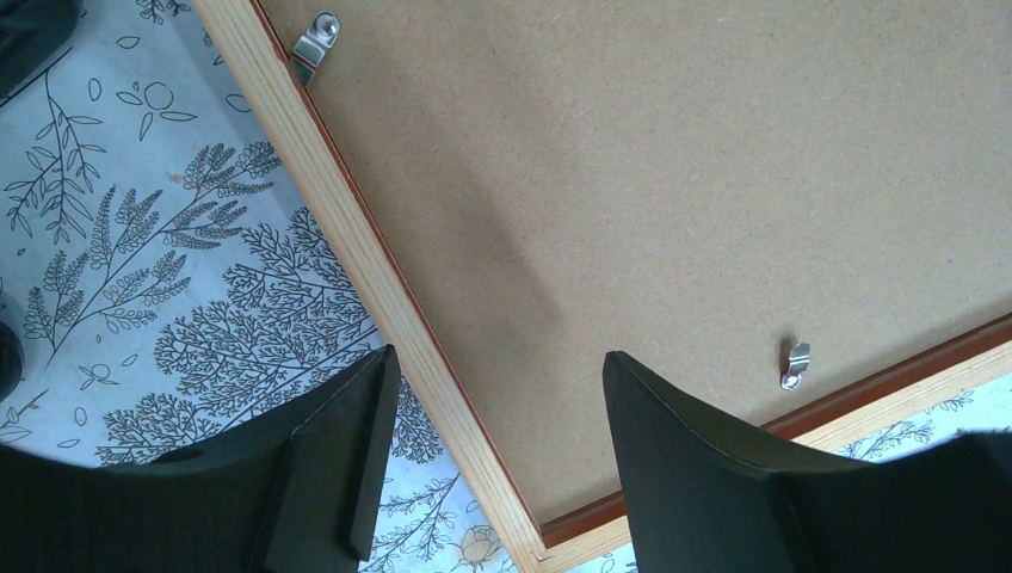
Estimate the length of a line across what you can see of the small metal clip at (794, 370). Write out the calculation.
Real span ≈ 1.9 cm
Edge pixels: (789, 389), (803, 343)
Span in pixels = √((803 − 789)² + (389 − 343)²) = 48 px
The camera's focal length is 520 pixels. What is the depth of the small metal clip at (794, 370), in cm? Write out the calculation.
Distance from the camera = focal length × real span ÷ span in pixels = 520 × 1.9 ÷ 48 = 20.6 cm
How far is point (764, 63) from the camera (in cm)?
16.4
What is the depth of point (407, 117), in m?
0.158
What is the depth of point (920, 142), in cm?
17.7
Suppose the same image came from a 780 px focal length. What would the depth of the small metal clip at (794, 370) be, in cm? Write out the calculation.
Distance from the camera = focal length × real span ÷ span in pixels = 780 × 1.9 ÷ 48 = 30.9 cm
